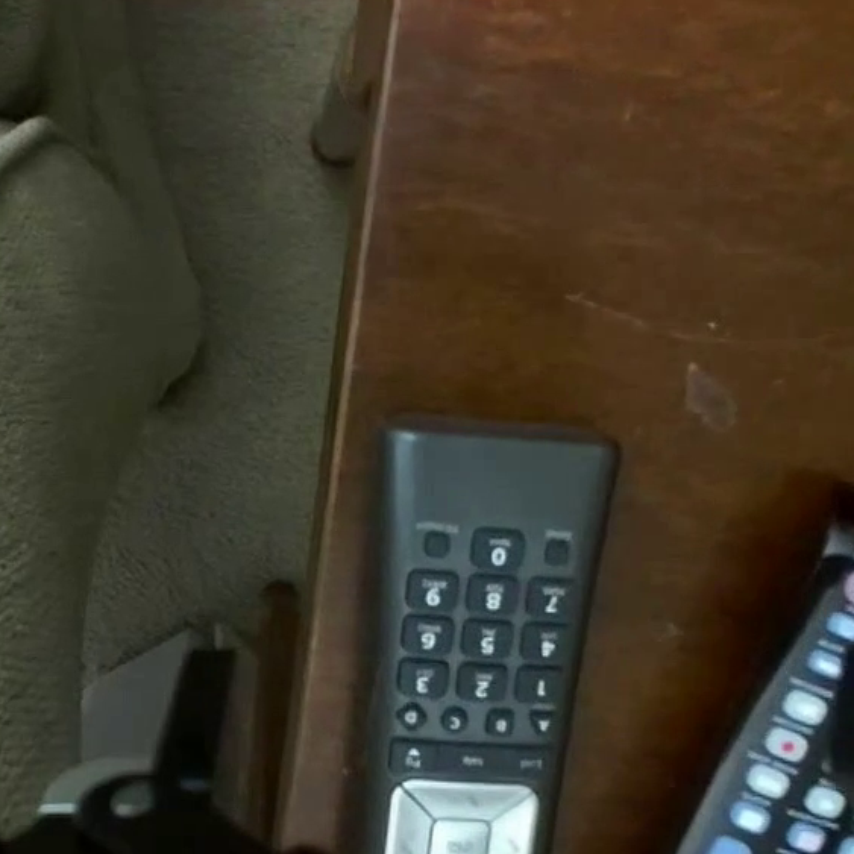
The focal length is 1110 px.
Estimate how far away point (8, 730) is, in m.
0.23
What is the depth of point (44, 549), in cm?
27.2
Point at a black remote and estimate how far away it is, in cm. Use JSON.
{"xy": [498, 489], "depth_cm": 23.2}
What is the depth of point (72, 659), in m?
0.29
